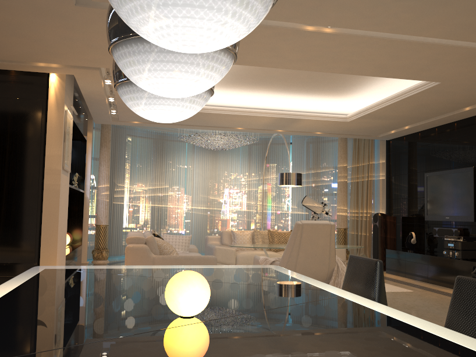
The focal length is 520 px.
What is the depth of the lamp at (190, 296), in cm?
143.2
